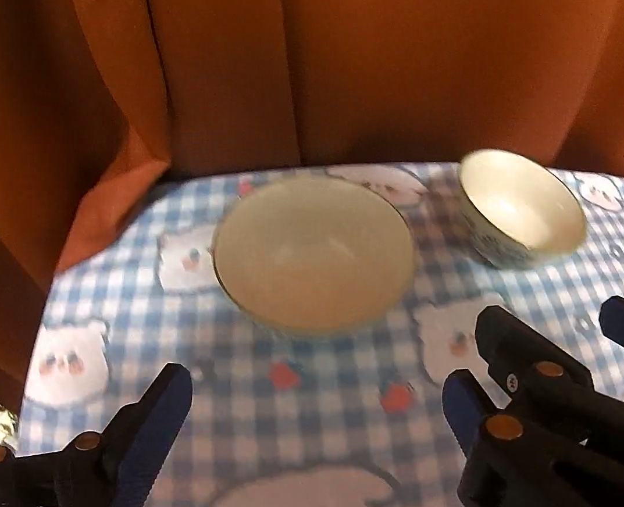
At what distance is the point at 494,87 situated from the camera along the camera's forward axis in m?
0.305

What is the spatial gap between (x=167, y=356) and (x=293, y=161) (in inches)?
9.12

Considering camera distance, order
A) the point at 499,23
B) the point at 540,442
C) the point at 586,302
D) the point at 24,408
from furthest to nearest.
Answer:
the point at 586,302, the point at 499,23, the point at 24,408, the point at 540,442

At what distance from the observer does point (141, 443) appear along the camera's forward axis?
7.1cm

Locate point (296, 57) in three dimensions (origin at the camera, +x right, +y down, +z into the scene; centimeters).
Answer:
(-1.4, -16.7, 27.2)

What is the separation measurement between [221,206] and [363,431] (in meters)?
0.239

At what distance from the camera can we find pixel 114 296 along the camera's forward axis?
274 mm

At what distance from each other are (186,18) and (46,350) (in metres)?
0.289

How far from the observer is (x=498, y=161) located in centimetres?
29.4

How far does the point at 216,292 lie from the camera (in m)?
0.279

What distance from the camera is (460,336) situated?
0.839 ft

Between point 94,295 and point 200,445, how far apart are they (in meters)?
0.165

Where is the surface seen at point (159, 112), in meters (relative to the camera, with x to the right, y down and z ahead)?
(-0.124, -0.116, 0.256)

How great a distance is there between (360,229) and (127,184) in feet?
0.676

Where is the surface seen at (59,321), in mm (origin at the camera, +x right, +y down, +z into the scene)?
(-224, 57, 256)

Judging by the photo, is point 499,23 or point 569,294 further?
point 569,294

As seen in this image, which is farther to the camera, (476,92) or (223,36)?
(476,92)

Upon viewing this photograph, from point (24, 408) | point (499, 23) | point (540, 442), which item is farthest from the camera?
point (499, 23)

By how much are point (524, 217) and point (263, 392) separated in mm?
281

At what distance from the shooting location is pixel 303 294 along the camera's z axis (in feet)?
0.815

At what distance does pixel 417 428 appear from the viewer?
0.699 feet

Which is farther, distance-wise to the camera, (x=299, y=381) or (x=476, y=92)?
(x=476, y=92)

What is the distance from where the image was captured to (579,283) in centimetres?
28.7
